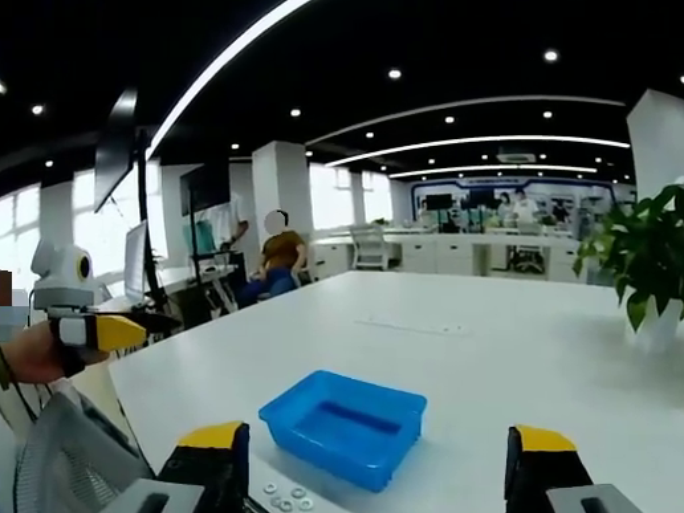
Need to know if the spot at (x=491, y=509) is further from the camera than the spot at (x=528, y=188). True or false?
False.

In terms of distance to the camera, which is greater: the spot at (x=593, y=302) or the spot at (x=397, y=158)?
The spot at (x=397, y=158).

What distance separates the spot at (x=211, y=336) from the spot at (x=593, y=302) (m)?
1.13 metres.

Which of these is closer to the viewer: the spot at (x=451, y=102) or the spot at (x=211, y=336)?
The spot at (x=211, y=336).

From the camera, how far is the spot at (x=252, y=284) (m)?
2.41 metres.

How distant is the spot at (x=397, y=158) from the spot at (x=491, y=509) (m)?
5.97 metres.

